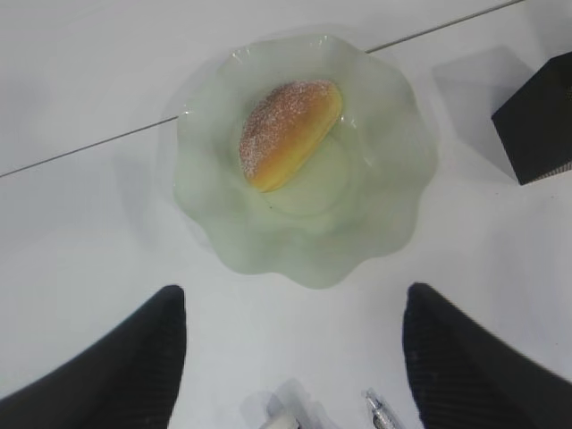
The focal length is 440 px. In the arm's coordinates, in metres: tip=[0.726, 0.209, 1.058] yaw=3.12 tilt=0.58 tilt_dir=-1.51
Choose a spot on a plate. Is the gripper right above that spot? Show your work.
Plate: at (375, 214)
Going straight down, the gripper lands at: (306, 299)
Gap right in the picture ≈ 0.061 m
Gap up in the picture ≈ 0.074 m
Picture right, in the arm's axes = (cos(yaw), sin(yaw)) = (cos(3.12), sin(3.12)) = (-1.000, 0.022)
Picture up, in the arm's axes = (-sin(yaw), cos(yaw)) = (-0.022, -1.000)
Move = gap right · picture right + gap up · picture up = 0.061 · (-1.000, 0.022) + 0.074 · (-0.022, -1.000) = (-0.063, -0.073) m
Target = tip + move = (0.726, 0.209) + (-0.063, -0.073) = (0.663, 0.136) m
Distance to move = √((-0.063)² + (-0.073)²) = 0.096 m
Lined up (within 0.02 m)? 0.096 ≥ 0.02, so no
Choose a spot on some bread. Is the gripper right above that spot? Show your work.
Bread: at (289, 133)
Going straight down, the gripper lands at: (306, 299)
Gap right in the picture ≈ -0.014 m
Gap up in the picture ≈ 0.134 m
Picture right, in the arm's axes = (cos(yaw), sin(yaw)) = (cos(3.12), sin(3.12)) = (-1.000, 0.022)
Picture up, in the arm's axes = (-sin(yaw), cos(yaw)) = (-0.022, -1.000)
Move = gap right · picture right + gap up · picture up = -0.014 · (-1.000, 0.022) + 0.134 · (-0.022, -1.000) = (0.011, -0.134) m
Target = tip + move = (0.726, 0.209) + (0.011, -0.134) = (0.737, 0.075) m
Distance to move = √(0.011² + (-0.134)²) = 0.134 m
Lined up (within 0.02 m)? 0.134 ≥ 0.02, so no
